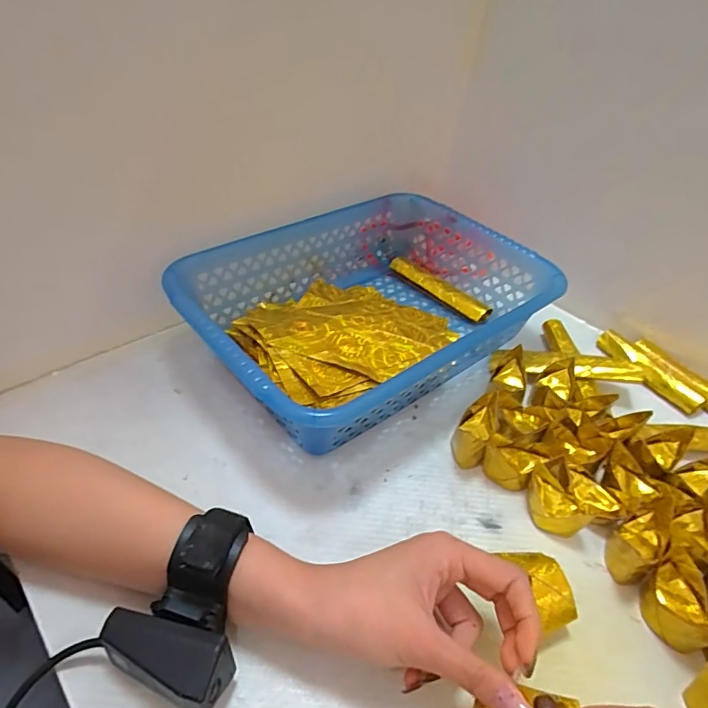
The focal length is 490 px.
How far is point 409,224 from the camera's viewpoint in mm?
585

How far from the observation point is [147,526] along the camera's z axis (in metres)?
0.288

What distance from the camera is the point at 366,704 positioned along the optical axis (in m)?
0.271

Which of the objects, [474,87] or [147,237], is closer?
[147,237]

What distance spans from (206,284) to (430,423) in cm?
24.2

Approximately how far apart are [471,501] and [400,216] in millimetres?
345

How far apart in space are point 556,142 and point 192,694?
0.697 m

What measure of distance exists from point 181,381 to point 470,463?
0.865 ft

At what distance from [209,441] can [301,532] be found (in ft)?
0.359

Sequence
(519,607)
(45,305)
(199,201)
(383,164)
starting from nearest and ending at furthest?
(519,607) → (199,201) → (45,305) → (383,164)

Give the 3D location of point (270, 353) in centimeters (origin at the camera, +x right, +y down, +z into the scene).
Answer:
(-7.3, 0.0, 43.0)

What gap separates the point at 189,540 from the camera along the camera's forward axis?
10.45 inches

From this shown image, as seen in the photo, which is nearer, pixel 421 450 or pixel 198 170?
pixel 198 170

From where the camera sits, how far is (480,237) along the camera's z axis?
1.734ft

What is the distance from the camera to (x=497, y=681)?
0.238m

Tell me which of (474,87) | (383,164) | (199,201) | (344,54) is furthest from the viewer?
(474,87)

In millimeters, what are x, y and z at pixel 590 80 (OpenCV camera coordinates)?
(287, -331, 592)

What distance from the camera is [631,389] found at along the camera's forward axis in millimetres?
484

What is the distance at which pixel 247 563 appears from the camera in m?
0.270

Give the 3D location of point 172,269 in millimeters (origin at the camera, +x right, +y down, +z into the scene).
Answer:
(-158, -73, 425)

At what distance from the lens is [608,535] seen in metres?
0.359

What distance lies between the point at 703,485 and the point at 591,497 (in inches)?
3.65

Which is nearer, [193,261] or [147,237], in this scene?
[147,237]
